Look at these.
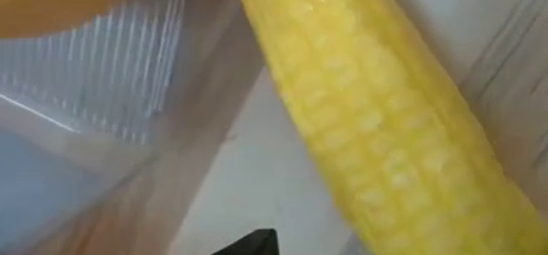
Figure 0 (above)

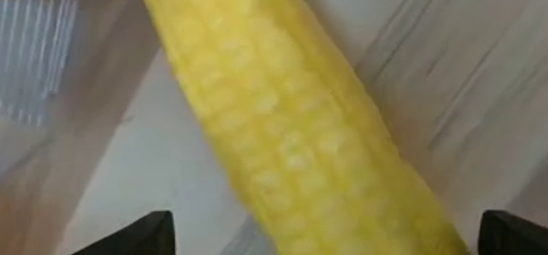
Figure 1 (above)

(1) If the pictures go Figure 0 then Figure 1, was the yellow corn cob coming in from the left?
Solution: no
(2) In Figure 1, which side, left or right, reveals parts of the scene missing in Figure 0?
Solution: right
